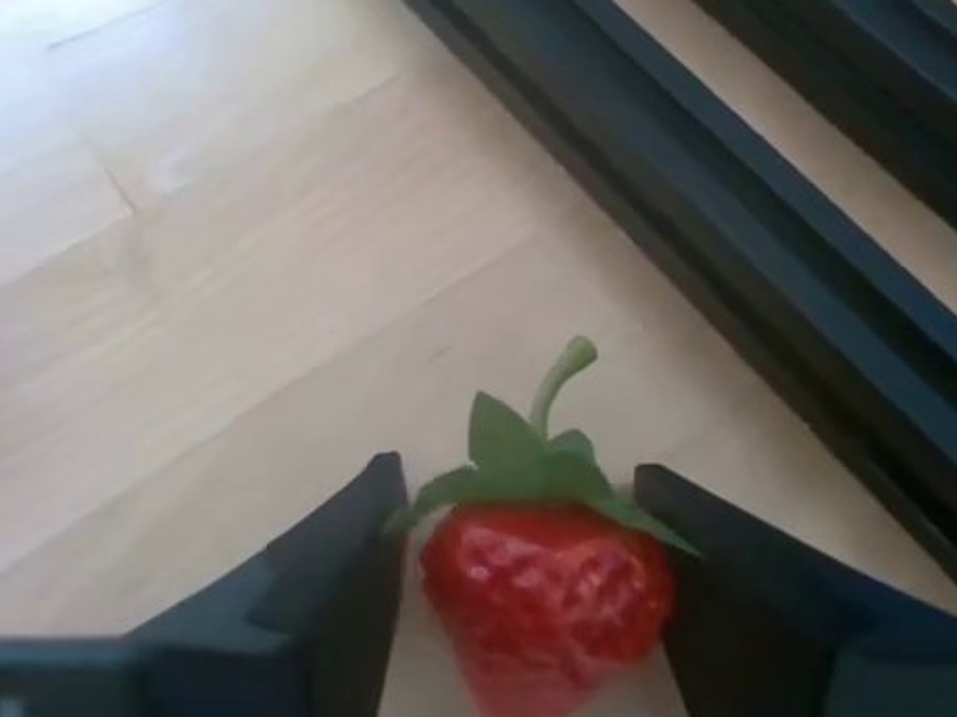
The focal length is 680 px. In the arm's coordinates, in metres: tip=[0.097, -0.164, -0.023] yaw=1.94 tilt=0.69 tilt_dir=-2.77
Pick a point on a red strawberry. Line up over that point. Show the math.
Red strawberry: pixel (545, 595)
Where the gripper would land: (534, 493)
Offset right in the picture: about -0.001 m
Offset up in the picture: about -0.017 m
Picture right, in the arm's axes = (cos(yaw), sin(yaw)) = (cos(1.94), sin(1.94)) = (-0.361, 0.933)
Picture up, in the arm's axes = (-sin(yaw), cos(yaw)) = (-0.933, -0.361)
Move = offset right * picture right + offset up * picture up = -0.001 * (-0.361, 0.933) + (-0.017) * (-0.933, -0.361) = (0.016, 0.005) m
Goal = tip + move = (0.097, -0.164) + (0.016, 0.005) = (0.113, -0.159) m
Length of the move = sqrt(0.016^2 + 0.005^2) = 0.017 m
Lined up before the move (within 0.02 m)? 0.017 < 0.02, so yes
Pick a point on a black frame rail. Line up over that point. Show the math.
Black frame rail: pixel (780, 272)
Where the gripper would land: (534, 493)
Offset right in the picture: about 0.042 m
Offset up in the picture: about 0.036 m
Picture right, in the arm's axes = (cos(yaw), sin(yaw)) = (cos(1.94), sin(1.94)) = (-0.361, 0.933)
Picture up, in the arm's axes = (-sin(yaw), cos(yaw)) = (-0.933, -0.361)
Move = offset right * picture right + offset up * picture up = 0.042 * (-0.361, 0.933) + 0.036 * (-0.933, -0.361) = (-0.049, 0.026) m
Goal = tip + move = (0.097, -0.164) + (-0.049, 0.026) = (0.048, -0.138) m
Length of the move = sqrt((-0.049)^2 + 0.026^2) = 0.055 m
Lined up before the move (within 0.02 m)? 0.055 >= 0.02, so no
